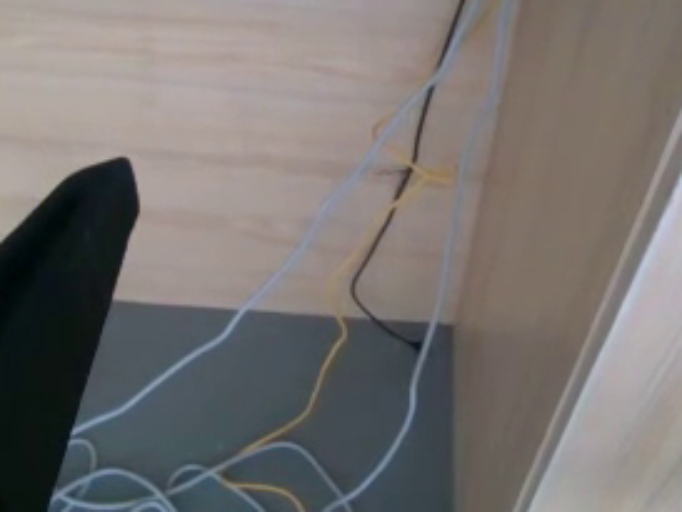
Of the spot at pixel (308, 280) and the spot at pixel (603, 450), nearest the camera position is the spot at pixel (603, 450).
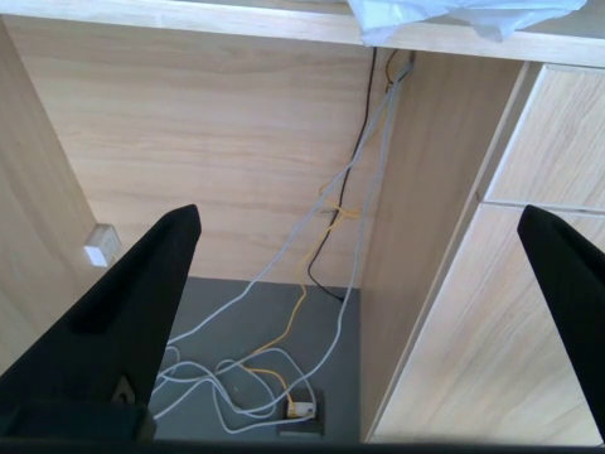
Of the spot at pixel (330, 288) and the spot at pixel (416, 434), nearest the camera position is the spot at pixel (416, 434).
